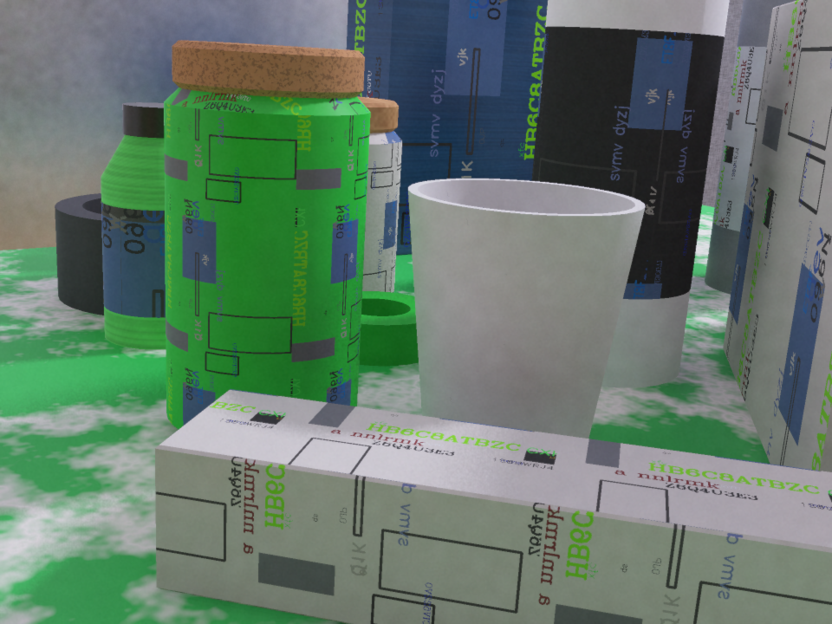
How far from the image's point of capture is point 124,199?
42.7 cm

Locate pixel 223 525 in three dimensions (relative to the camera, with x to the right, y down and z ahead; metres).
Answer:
(-0.048, 0.053, 0.244)

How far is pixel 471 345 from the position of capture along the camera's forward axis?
0.973 ft

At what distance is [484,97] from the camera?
67.9cm

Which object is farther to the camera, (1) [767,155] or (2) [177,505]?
(1) [767,155]

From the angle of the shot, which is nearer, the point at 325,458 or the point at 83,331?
the point at 325,458

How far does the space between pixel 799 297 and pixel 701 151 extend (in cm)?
10.3

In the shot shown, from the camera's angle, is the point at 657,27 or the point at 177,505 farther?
the point at 657,27

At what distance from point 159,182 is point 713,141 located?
12.811ft

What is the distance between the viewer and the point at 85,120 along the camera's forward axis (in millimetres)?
806

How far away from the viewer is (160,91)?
83.6 cm

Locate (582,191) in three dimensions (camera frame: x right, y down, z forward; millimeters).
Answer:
(57, -41, 339)

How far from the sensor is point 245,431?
0.838ft

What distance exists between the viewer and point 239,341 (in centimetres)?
32.1

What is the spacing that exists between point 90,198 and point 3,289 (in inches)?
2.62

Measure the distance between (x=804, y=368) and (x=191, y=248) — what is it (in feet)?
0.66

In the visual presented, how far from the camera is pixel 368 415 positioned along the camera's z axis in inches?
10.67
